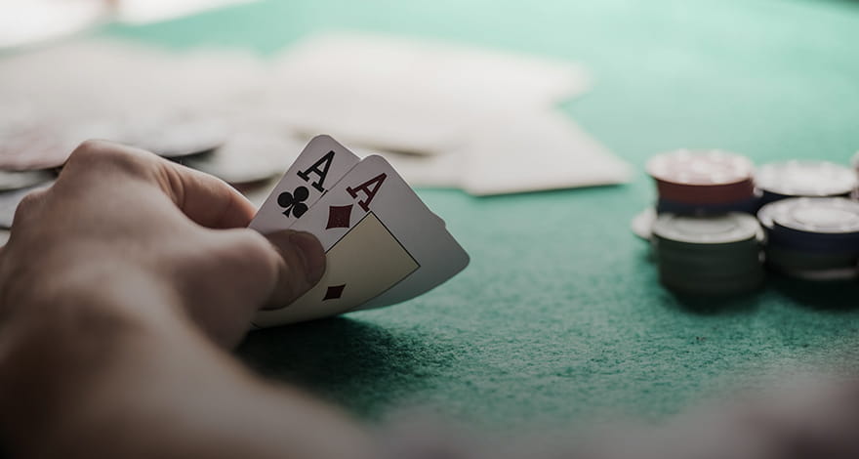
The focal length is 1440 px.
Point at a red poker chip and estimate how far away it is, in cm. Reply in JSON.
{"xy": [702, 176], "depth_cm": 53.6}
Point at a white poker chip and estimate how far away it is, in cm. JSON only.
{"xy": [707, 229], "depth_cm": 50.9}
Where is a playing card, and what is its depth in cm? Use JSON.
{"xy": [371, 247], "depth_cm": 46.0}
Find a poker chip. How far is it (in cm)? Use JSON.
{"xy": [709, 253], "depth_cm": 49.6}
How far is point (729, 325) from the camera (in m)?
0.47
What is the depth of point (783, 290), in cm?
49.7
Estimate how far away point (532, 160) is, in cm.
63.9
